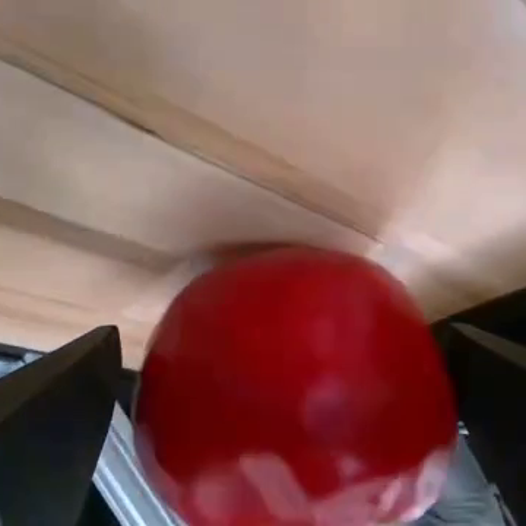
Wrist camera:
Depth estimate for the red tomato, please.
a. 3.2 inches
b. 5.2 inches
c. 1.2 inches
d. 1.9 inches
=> a
